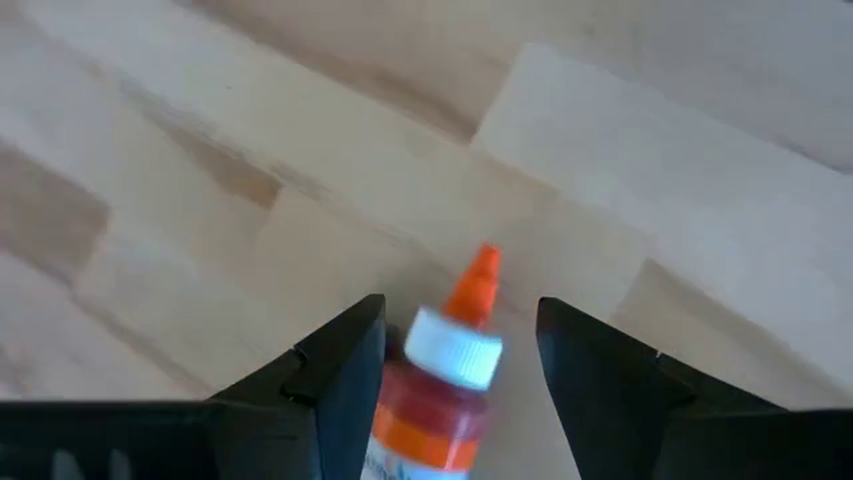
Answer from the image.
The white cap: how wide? ~0.6 in.
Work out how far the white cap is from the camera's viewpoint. ~4.6 in.
